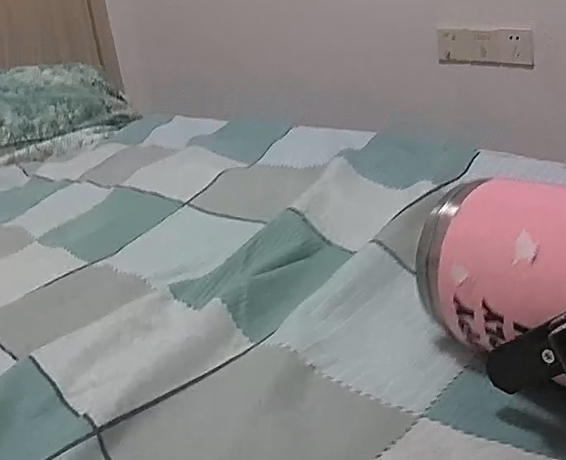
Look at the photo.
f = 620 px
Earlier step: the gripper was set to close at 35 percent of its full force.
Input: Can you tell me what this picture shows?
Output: A bed with a patchwork-style checked cover in green, white and grey, with a pink metal-rimmed object at the right, a green pillow-like item at the left and a wall socket behind.
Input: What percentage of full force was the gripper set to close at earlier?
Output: 35 percent
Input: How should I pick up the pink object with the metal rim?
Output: Grip it gently around its sides.
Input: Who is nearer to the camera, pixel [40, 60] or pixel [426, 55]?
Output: Pixel [426, 55] is in front.
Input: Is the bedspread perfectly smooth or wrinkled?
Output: It is spread out but wrinkled.
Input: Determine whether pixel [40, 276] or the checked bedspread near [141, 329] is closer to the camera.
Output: The checked bedspread near [141, 329] is closest.
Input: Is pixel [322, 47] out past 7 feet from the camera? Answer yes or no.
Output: no
